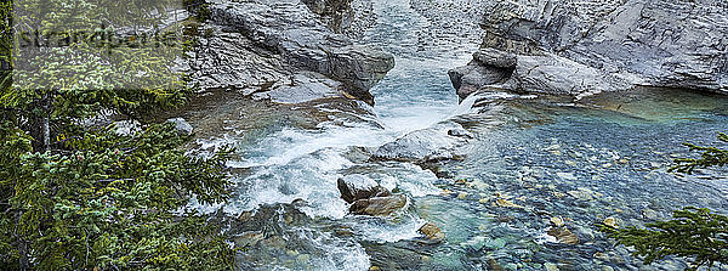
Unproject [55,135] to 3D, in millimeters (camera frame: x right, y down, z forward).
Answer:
(-2401, 0, 3254)

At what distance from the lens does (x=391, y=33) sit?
31.1 meters

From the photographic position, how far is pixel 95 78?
2.70 metres

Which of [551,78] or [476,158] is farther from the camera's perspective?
[551,78]

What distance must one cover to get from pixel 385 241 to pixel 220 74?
12.1m

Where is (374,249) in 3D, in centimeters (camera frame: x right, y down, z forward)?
(16, 175, 643)

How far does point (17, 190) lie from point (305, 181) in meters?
6.33

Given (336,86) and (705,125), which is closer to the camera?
(705,125)

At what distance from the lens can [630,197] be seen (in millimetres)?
7875

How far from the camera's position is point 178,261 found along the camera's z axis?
3076mm

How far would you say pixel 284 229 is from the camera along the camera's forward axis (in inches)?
277

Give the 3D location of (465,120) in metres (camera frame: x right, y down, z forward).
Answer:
(3.28, -0.47, 13.55)

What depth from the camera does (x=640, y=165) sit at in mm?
9438

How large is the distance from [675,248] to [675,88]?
19001mm

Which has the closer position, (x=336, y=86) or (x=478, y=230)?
(x=478, y=230)

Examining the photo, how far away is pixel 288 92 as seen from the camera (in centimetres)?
1552

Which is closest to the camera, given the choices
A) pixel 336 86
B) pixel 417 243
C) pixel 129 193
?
pixel 129 193

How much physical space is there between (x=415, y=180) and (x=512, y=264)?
3301mm

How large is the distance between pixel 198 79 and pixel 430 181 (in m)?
10.8

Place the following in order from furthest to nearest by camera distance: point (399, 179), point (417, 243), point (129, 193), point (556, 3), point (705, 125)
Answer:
point (556, 3) → point (705, 125) → point (399, 179) → point (417, 243) → point (129, 193)

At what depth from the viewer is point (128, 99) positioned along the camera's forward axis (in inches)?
131

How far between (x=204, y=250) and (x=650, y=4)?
857 inches

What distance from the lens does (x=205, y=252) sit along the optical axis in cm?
363
